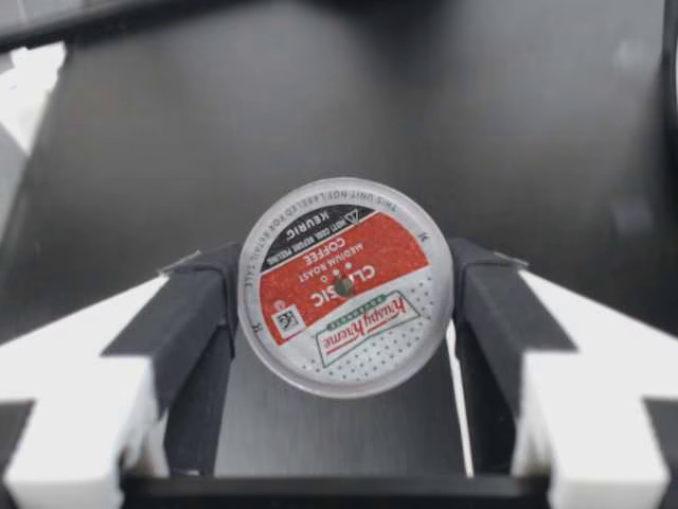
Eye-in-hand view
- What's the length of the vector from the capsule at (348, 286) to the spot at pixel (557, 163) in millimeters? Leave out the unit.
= 331
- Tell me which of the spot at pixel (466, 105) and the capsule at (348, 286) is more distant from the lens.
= spot at pixel (466, 105)
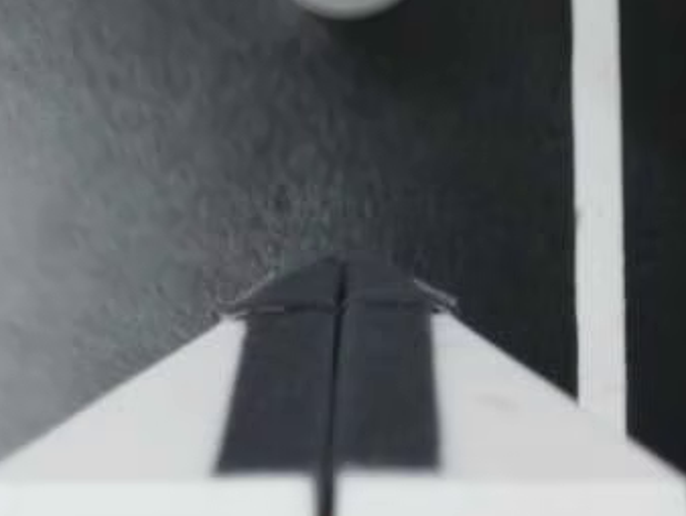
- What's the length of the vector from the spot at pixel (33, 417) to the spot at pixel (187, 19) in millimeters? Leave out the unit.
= 89
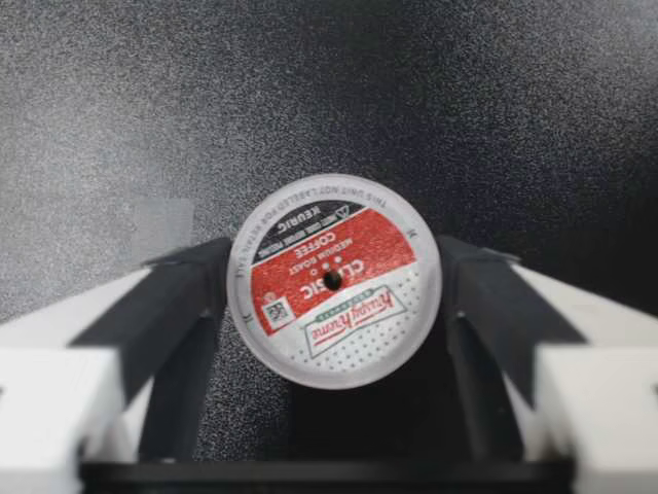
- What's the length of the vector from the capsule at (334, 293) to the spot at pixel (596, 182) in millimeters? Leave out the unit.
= 90
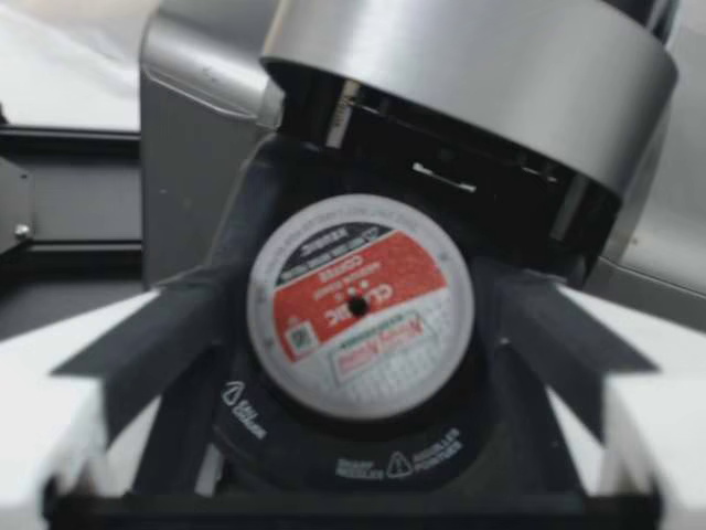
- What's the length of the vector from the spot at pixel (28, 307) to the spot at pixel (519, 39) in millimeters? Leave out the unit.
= 464
